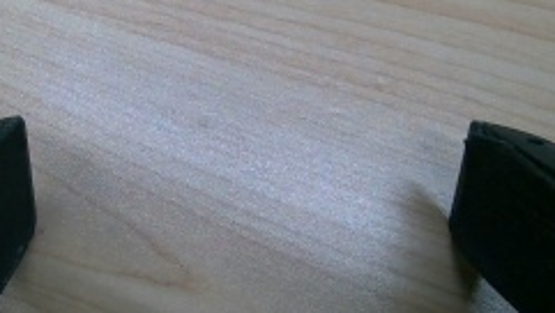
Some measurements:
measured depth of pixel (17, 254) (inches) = 3.2
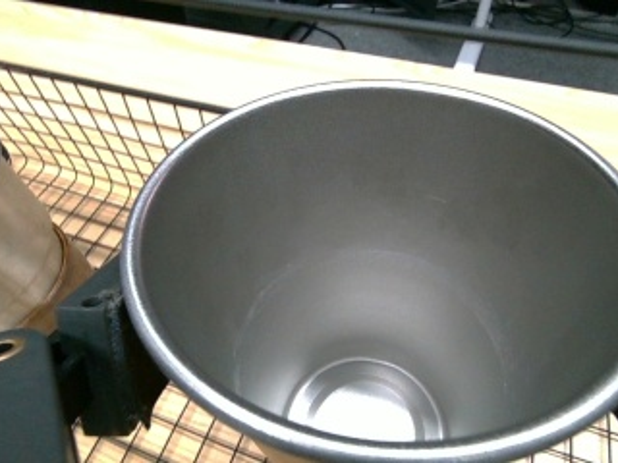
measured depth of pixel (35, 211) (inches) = 6.4
